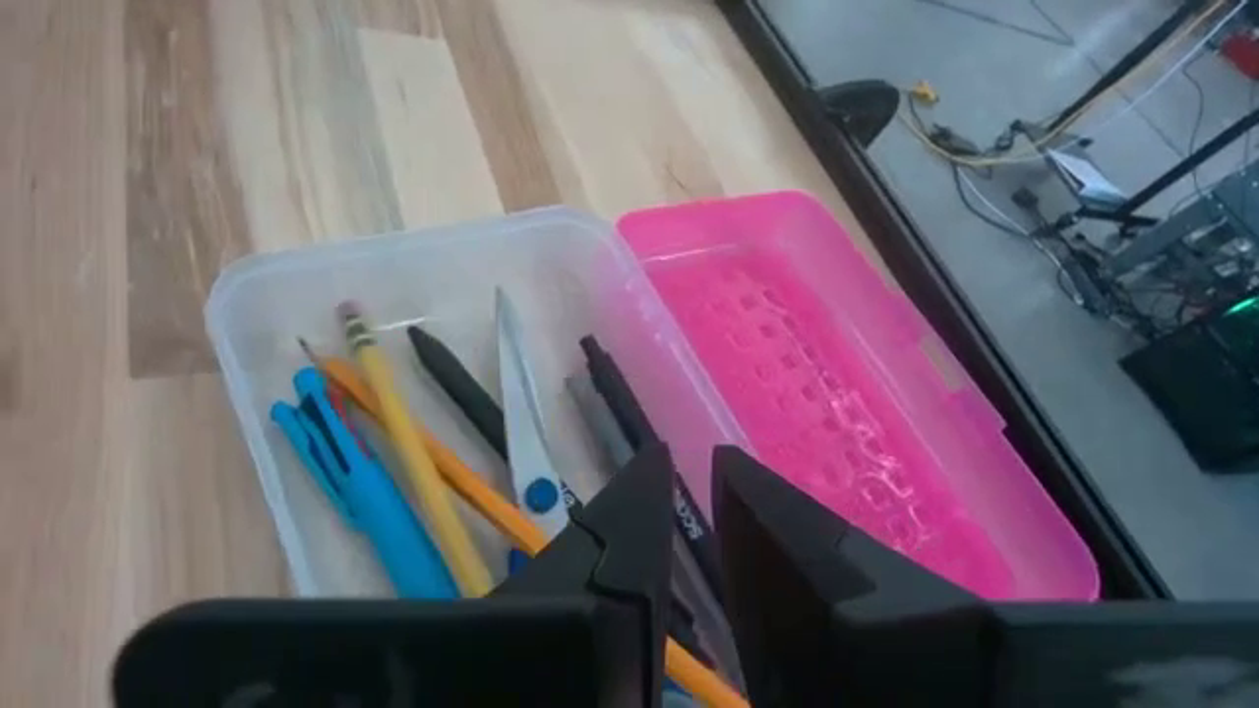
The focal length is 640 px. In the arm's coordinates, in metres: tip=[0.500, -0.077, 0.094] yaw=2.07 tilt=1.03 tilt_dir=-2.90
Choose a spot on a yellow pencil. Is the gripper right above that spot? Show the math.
Yellow pencil: pixel (465, 563)
Where the gripper would land: (524, 610)
Offset right in the image ≈ -0.023 m
Offset up in the image ≈ 0.004 m
Image right, in the arm's axes = (cos(yaw), sin(yaw)) = (cos(2.07), sin(2.07)) = (-0.479, 0.878)
Image up, in the arm's axes = (-sin(yaw), cos(yaw)) = (-0.878, -0.479)
Move = offset right × image right + offset up × image up = -0.023 × (-0.479, 0.878) + 0.004 × (-0.878, -0.479) = (0.008, -0.022) m
Target = tip + move = (0.500, -0.077) + (0.008, -0.022) = (0.508, -0.099) m
Length of the move = √(0.008² + (-0.022)²) = 0.023 m
Lined up (within 0.02 m)? 0.023 ≥ 0.02, so no
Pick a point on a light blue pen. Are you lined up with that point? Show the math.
Light blue pen: pixel (347, 471)
Where the gripper would land: (524, 610)
Offset right in the image ≈ -0.058 m
Offset up in the image ≈ 0.029 m
Image right, in the arm's axes = (cos(yaw), sin(yaw)) = (cos(2.07), sin(2.07)) = (-0.479, 0.878)
Image up, in the arm's axes = (-sin(yaw), cos(yaw)) = (-0.878, -0.479)
Move = offset right × image right + offset up × image up = -0.058 × (-0.479, 0.878) + 0.029 × (-0.878, -0.479) = (0.002, -0.065) m
Target = tip + move = (0.500, -0.077) + (0.002, -0.065) = (0.502, -0.142) m
Length of the move = √(0.002² + (-0.065)²) = 0.065 m
Lined up (within 0.02 m)? 0.065 ≥ 0.02, so no
